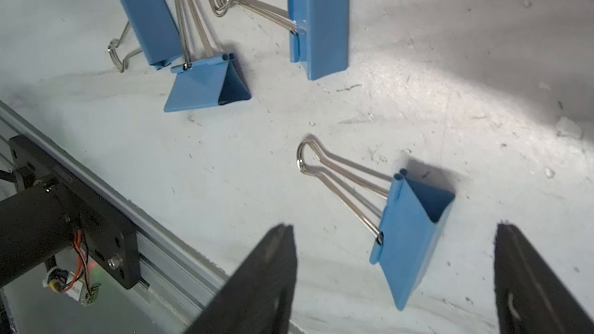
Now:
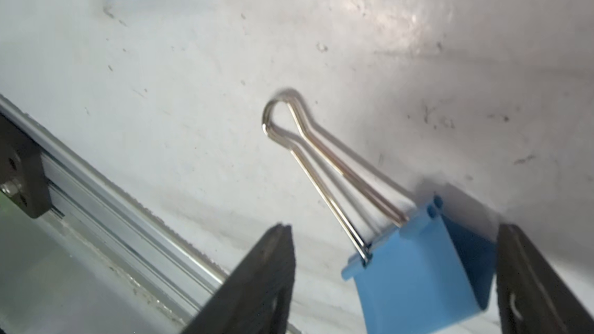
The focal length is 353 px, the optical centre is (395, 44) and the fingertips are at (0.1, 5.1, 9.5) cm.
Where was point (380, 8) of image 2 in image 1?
[338, 97]
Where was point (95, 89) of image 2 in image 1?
[180, 172]
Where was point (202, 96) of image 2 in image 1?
[248, 165]
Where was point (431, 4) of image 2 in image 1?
[361, 92]
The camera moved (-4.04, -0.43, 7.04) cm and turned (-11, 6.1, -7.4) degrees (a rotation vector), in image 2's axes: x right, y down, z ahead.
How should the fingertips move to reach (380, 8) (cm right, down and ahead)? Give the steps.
Match in image 1: (338, 97)
Lens distortion: small
Corrected for the turn = (338, 97) rotated by (11, -6.1, 7.4) degrees = (297, 19)
Parallax in x = 297 - 380 = -83 px
Pixels from centre = 297 - 395 = -98 px
Depth = (focal length * move right - pixels from centre * move ahead) / parallax = (353 * (-4.04) - (-98) * 7.04) / (-83) = (-1426.12 - (-689.92)) / (-83) = -736.2 / (-83) = 8.9 cm
Right of the camera = (x - centre x) * depth / focal length = (380 - 395) * 8.9 / 353 = -0.4 cm
Down from the camera = (y - centre y) * depth / focal length = (8 - 44) * 8.9 / 353 = -0.9 cm
From the fingertips = (right, down, depth) - fingertips = (-0.4, -0.9, 8.9) - (0.1, 5.1, 9.5) = (-0.5, -6.0, -0.6) cm
Between the fingers? no
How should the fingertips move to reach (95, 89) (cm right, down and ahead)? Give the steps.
Match in image 1: (180, 172)
Lens distortion: small
Corrected for the turn = (180, 172) rotated by (11, -6.1, 7.4) degrees = (125, 75)
Parallax in x = 125 - 95 = 30 px
Pixels from centre = 125 - 395 = -270 px
Depth = (focal length * move right - pixels from centre * move ahead) / parallax = (353 * (-4.04) - (-270) * 7.04) / 30 = (-1426.12 - (-1900.8)) / 30 = 474.68 / 30 = 15.8 cm
Right of the camera = (x - centre x) * depth / focal length = (95 - 395) * 15.8 / 353 = -13.4 cm
Down from the camera = (y - centre y) * depth / focal length = (89 - 44) * 15.8 / 353 = 2.0 cm
From the fingertips = (right, down, depth) - fingertips = (-13.4, 2.0, 15.8) - (0.1, 5.1, 9.5) = (-13.5, -3.1, 6.3) cm
Between the fingers? no
